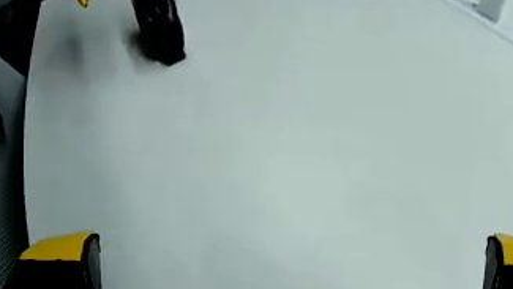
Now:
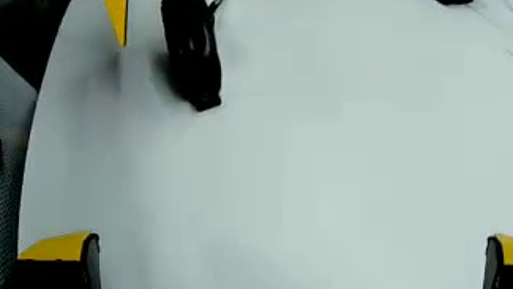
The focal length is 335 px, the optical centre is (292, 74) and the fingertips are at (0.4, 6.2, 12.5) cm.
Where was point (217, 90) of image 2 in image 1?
[181, 46]
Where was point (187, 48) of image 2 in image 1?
[154, 13]
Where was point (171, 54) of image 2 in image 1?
[140, 26]
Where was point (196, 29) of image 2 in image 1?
out of view
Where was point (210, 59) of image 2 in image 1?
[174, 23]
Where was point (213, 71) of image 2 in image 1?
[177, 32]
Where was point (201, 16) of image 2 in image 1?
out of view
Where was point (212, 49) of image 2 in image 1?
[174, 14]
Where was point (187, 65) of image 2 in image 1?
[155, 30]
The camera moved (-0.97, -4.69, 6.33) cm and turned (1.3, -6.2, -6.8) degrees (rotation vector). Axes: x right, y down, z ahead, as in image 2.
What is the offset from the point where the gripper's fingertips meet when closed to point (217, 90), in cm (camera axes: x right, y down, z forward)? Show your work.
Match in image 1: (181, 46)
Lens distortion: small
With the camera's turn undone = (181, 46) rotated by (-1.3, 6.2, 6.8) degrees = (224, 44)
Disparity in y = 44 − 90 = -46 px
Pixels from centre = 44 − 74 = -30 px
Depth = (focal length × move down − pixels from centre × move ahead) / disparity = (335 × (-4.69) − (-30) × 6.33) / (-46) = (-1571.15 − (-189.9)) / (-46) = -1381.25 / (-46) = 30.0 cm
Right of the camera = (x − centre x) × depth / focal length = (217 − 292) × 30.0 / 335 = -6.7 cm
Down from the camera = (y − centre y) × depth / focal length = (90 − 74) × 30.0 / 335 = 1.4 cm
From the fingertips = (right, down, depth) − fingertips = (-6.7, 1.4, 30.0) − (0.4, 6.2, 12.5) = (-7.1, -4.8, 17.5) cm
Between the fingers? no
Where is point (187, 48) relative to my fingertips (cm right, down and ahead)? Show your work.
Match in image 1: (154, 13)
Lens distortion: too large to triangulate
Estimated depth ≈ 29.2 cm
Right of the camera ≈ -9.5 cm
Down from the camera ≈ -2.4 cm
From the fingertips = (right, down, depth) − fingertips = (-9.5, -2.4, 29.2) − (0.4, 6.2, 12.5) = (-9.9, -8.6, 16.7) cm
Between the fingers? no
